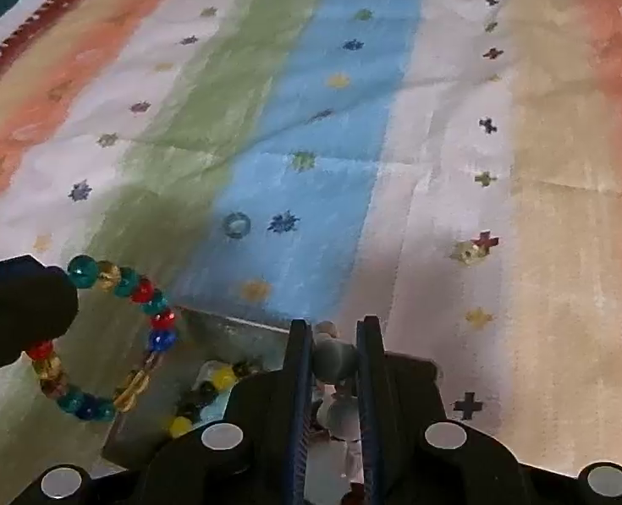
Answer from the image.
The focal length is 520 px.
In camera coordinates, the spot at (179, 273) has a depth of 36 cm.
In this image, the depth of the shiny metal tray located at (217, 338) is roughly 28 cm.
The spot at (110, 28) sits 60 cm from the camera.
